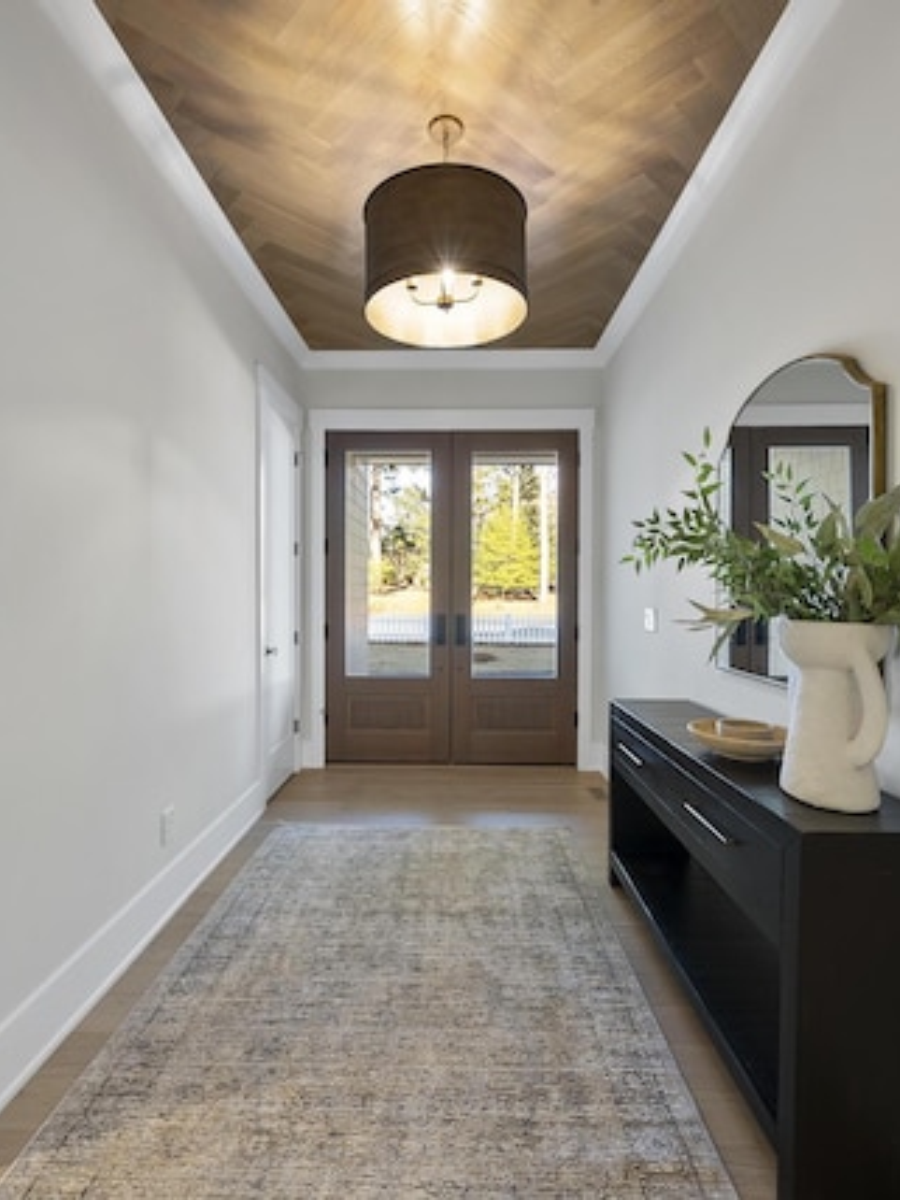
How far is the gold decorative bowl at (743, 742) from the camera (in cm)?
191.3
